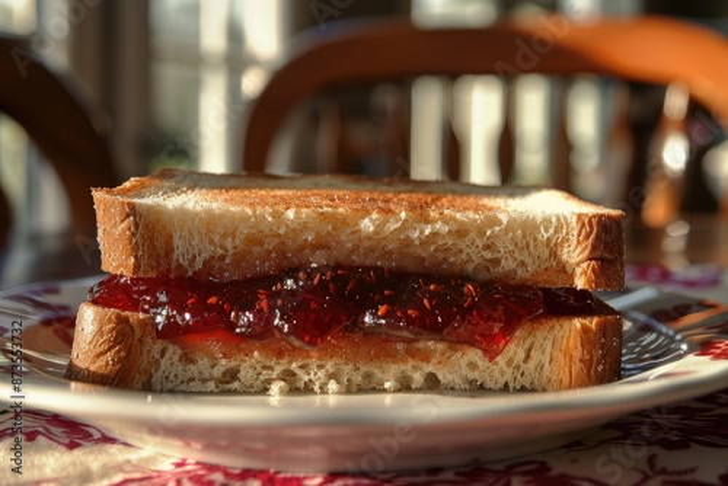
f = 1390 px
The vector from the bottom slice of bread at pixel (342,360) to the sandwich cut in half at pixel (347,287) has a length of 16 mm.
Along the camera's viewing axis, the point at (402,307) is 298 mm out.
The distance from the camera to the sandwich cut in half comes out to 300 mm.
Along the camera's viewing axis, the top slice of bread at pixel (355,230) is 304 mm out.
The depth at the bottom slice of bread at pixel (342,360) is 296 mm.
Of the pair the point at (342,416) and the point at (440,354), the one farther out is the point at (440,354).
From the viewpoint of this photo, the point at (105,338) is 291 mm away.
